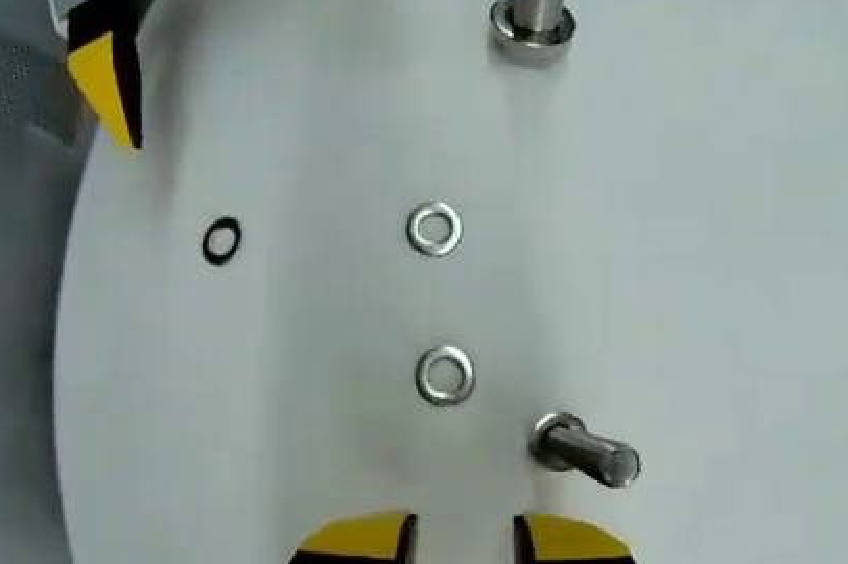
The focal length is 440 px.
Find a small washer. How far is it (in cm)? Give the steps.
Position in the image: (427, 209)
Edges: (408, 228), (460, 228)
Apparent size = 460 - 408 = 52 px
Real size ≈ 1.8 cm
Depth = focal length · real size / apparent size = 440 · 1.8 / 52 = 15.2 cm
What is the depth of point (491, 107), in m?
0.16
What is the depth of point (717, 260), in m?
0.15
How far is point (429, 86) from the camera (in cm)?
16.3
